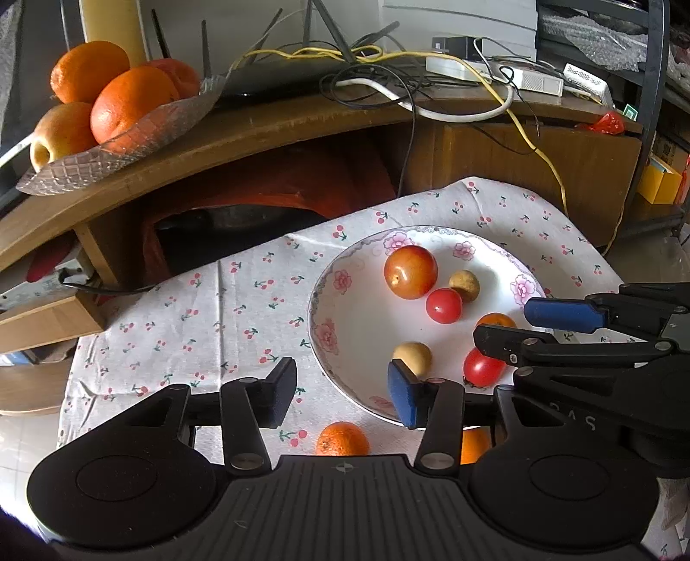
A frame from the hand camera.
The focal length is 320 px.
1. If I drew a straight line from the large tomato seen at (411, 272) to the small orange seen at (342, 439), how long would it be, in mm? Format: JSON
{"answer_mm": 132}
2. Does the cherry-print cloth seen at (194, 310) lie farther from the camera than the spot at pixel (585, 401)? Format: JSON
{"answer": true}
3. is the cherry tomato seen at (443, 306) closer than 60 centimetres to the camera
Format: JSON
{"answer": true}
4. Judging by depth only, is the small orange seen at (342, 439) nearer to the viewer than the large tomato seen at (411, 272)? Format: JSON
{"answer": true}
